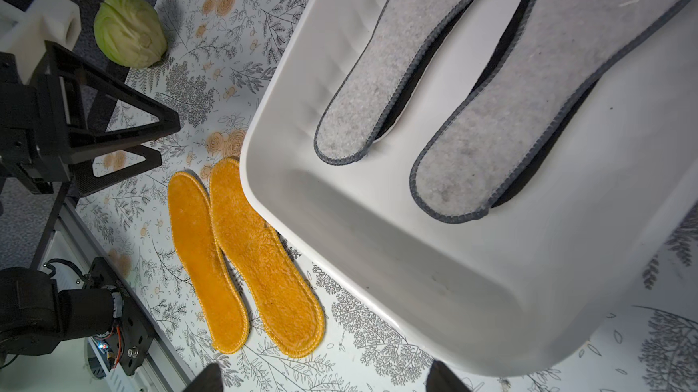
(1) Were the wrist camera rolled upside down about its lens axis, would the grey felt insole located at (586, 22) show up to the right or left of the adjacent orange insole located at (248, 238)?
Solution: left
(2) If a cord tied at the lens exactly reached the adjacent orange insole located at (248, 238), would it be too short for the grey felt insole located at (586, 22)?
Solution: no
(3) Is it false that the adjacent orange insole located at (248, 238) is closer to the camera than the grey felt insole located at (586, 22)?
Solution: yes
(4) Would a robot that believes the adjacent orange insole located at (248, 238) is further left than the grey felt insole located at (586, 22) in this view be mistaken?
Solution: no
